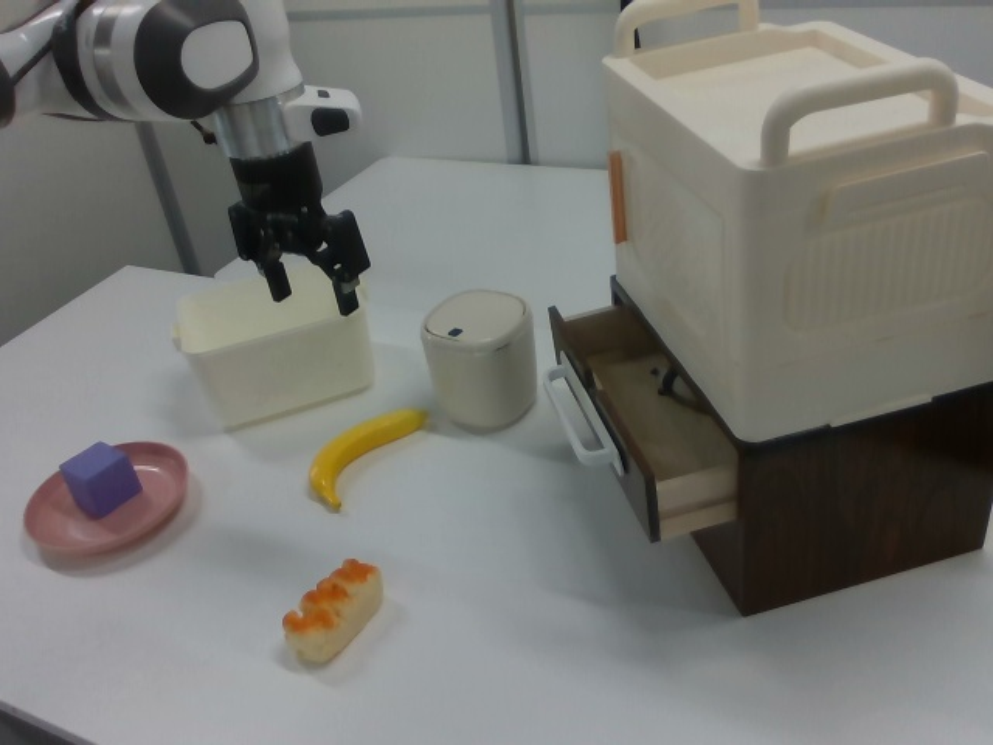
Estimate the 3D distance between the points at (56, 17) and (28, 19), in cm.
3.0
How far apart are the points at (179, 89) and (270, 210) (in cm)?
16.2
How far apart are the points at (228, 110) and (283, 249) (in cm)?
15.2
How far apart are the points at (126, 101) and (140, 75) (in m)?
0.04
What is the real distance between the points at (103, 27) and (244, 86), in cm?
11.7
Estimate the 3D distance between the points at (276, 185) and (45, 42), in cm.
20.8
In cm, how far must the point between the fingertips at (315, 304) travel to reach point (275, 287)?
4.7
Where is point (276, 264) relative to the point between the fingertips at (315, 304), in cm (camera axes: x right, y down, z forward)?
-4.0, -4.1, 0.7
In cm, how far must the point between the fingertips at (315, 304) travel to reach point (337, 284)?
6.1
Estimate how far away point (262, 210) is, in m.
0.85
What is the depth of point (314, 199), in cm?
86.1
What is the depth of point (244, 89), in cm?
78.2
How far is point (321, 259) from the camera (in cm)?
87.7
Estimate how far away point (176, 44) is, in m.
0.69
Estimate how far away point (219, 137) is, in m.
0.82
